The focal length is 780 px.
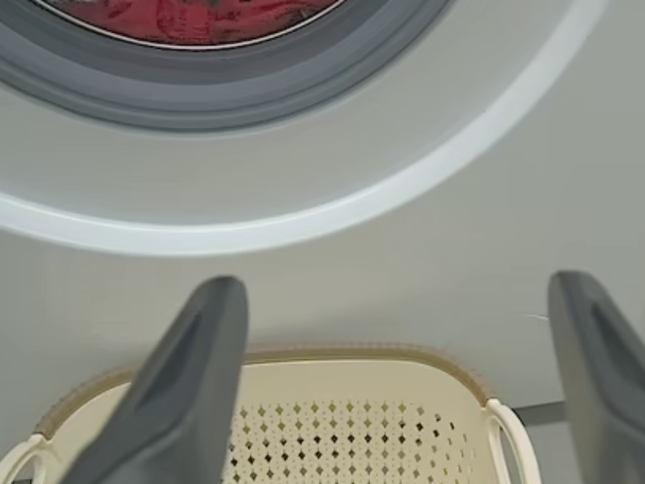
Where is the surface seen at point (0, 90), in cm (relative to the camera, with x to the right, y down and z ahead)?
(-15.9, -7.6, 39.3)

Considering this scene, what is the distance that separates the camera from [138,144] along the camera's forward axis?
0.416m

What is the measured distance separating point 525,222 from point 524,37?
115 mm

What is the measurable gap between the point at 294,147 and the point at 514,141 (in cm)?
12.2

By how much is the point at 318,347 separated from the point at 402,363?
53 mm

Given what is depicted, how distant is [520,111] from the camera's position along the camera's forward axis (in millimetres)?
412

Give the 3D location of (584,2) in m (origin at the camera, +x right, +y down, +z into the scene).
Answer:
(0.137, -0.125, 0.387)

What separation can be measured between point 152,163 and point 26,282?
0.104 meters

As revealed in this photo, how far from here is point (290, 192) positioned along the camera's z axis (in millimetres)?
441

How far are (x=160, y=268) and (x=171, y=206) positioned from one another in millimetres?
40

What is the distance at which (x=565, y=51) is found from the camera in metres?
0.397

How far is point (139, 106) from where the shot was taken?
40.2 cm

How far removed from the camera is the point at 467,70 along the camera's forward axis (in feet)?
1.338

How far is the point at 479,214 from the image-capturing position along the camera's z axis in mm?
451

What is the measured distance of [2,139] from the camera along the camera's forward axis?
0.407 metres

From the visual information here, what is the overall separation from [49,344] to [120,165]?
0.132 m

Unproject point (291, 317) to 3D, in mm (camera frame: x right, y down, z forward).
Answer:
(-18, 47, 491)

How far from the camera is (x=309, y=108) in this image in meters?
0.411
